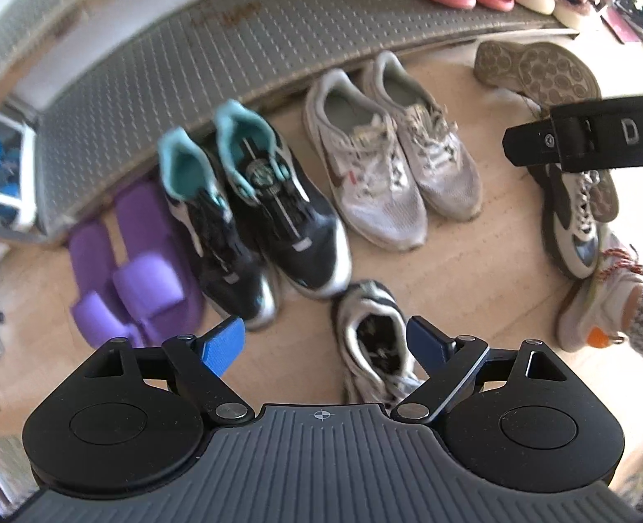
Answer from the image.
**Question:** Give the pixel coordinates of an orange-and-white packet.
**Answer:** no orange-and-white packet in this image

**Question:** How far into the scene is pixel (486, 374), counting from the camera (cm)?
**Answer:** 8.3

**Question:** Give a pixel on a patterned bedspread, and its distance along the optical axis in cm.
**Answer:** can't see any patterned bedspread

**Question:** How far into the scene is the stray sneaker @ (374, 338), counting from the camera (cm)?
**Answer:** 30.8

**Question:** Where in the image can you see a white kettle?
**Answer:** can't see any white kettle

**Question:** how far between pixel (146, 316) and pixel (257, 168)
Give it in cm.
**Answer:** 23.2

